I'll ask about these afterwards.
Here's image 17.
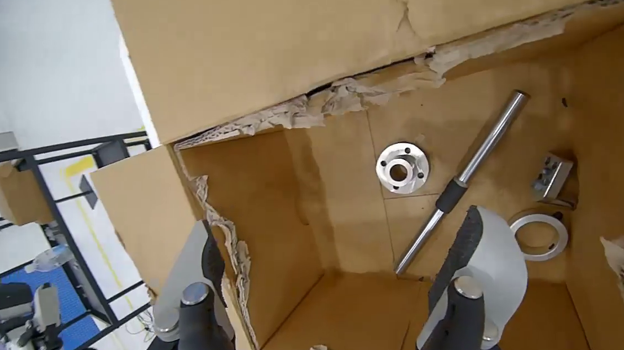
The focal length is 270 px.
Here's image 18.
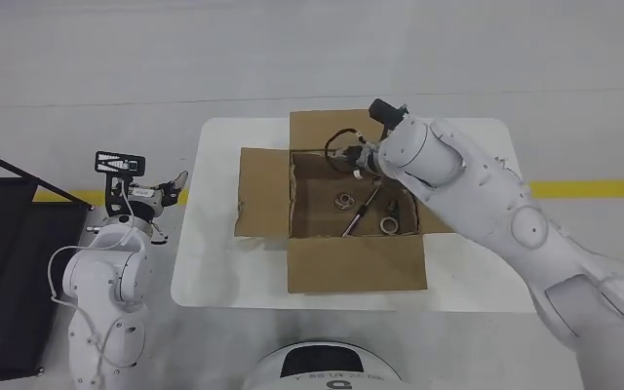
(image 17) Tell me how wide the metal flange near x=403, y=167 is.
5.7 cm

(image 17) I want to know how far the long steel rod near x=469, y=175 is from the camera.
25.0 cm

